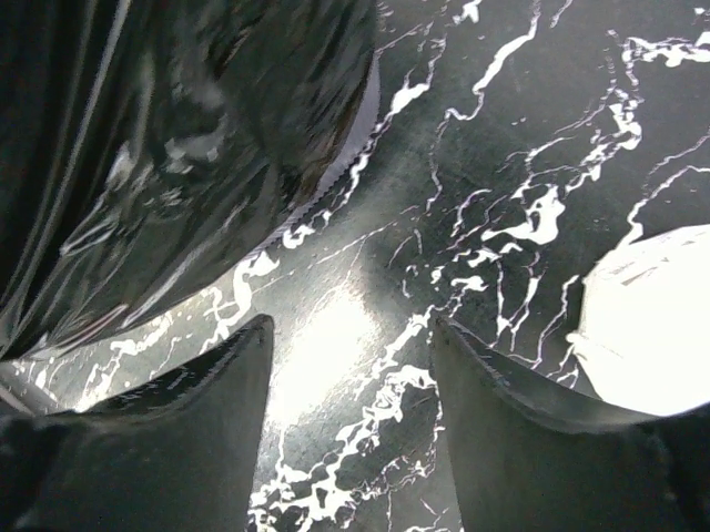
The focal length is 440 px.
What's the camera depth reading for the spot at <467, 84>?
approx. 0.294 metres
Check: the spot at <333, 221> nearer than 0.6 metres to camera? Yes or no?
yes
Give me the depth of the spot at <430, 37>.
approx. 0.294 metres
I want to know how far the spot at <272, 442> is from the camera.
approx. 0.331 metres
